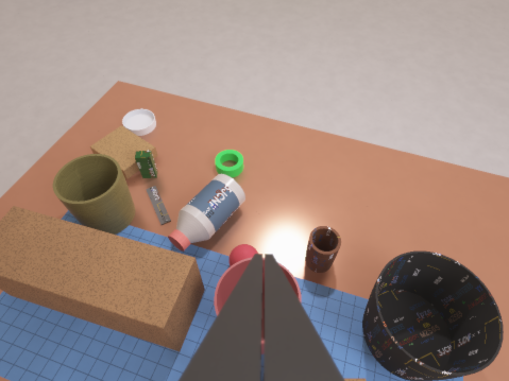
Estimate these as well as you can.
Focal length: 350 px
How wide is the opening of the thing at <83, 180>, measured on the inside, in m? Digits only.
0.080
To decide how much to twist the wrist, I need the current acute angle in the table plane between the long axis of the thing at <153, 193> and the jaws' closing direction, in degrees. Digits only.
60
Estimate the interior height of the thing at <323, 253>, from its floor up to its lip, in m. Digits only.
0.056
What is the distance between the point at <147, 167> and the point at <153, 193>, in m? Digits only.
0.045
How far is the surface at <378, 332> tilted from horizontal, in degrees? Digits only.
86
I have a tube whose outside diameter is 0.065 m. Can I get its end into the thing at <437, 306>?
yes
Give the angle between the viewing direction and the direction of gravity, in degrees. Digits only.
37
